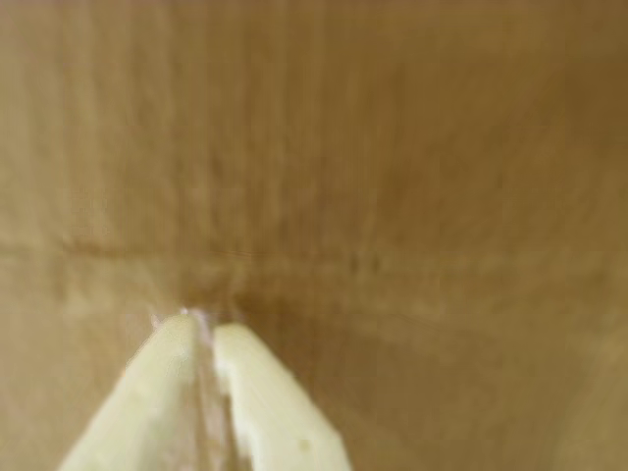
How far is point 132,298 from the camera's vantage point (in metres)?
0.090

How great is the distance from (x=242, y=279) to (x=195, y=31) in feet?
0.090

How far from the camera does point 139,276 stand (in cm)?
8.9

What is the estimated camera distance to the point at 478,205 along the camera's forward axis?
8.8 cm

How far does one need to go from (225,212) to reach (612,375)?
0.050 m

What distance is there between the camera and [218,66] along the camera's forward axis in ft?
0.263

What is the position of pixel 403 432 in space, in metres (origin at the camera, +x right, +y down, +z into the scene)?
(0.011, 0.024, 0.099)

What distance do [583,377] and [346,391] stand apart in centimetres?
2.8

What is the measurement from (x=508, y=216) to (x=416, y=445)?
3.1 centimetres

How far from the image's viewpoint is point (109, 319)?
0.297 ft

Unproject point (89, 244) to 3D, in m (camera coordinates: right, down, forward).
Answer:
(-0.024, 0.001, 0.086)

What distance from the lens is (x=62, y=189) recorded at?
8.4 cm

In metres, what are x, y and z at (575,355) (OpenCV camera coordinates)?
(0.031, 0.015, 0.097)

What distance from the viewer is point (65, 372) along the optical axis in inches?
3.65

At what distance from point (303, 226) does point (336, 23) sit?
0.022 metres

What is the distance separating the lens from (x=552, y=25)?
0.081 m

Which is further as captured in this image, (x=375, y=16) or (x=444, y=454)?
(x=444, y=454)

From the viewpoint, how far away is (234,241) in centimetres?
8.8

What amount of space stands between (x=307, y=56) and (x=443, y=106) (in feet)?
0.049
